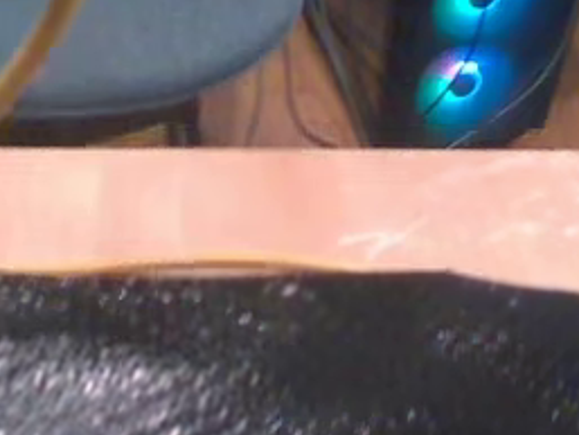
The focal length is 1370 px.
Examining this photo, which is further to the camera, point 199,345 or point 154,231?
point 154,231

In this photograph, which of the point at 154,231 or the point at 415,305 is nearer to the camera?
the point at 415,305

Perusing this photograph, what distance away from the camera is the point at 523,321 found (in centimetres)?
57.1

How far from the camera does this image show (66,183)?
0.746 meters

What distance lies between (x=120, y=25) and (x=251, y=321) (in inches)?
32.43

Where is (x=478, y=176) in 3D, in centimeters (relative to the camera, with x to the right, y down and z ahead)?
(10.8, -2.3, 78.9)

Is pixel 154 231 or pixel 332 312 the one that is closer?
pixel 332 312

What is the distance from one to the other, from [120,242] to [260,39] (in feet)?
2.219

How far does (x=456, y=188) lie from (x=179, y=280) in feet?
0.844

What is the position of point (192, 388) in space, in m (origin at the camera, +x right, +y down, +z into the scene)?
(-0.037, 0.065, 0.522)

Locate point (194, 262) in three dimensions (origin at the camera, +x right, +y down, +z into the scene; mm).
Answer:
(-49, 23, 704)

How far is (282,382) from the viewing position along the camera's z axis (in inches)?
20.82

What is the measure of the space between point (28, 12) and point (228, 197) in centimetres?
61.9

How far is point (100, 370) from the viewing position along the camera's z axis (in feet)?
1.721

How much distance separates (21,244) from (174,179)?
0.101 metres

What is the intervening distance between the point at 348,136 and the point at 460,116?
0.548 feet

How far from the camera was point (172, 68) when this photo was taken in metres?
1.306

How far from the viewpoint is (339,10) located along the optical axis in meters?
2.115

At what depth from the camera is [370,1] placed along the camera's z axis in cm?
196.5

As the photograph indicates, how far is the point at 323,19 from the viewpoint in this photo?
86.75 inches

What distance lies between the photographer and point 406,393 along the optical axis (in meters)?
0.532
